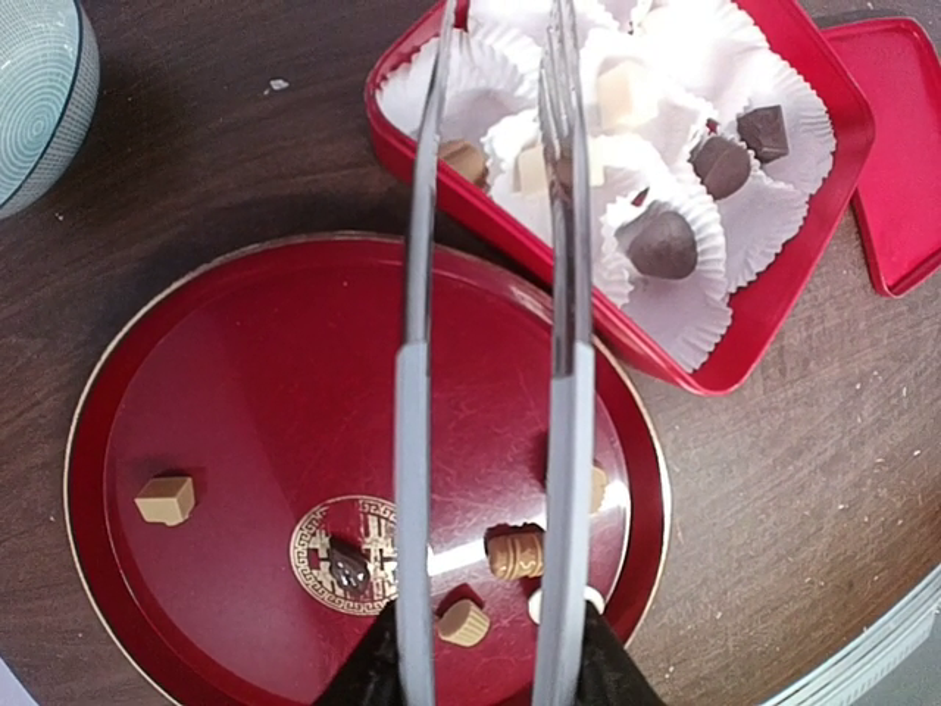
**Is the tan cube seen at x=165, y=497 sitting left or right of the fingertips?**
left

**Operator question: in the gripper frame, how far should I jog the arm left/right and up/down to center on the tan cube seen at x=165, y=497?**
left: 14.4 centimeters; down: 4.3 centimeters

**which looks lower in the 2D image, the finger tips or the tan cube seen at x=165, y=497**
the finger tips

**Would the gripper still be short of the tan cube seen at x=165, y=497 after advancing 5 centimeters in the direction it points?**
yes

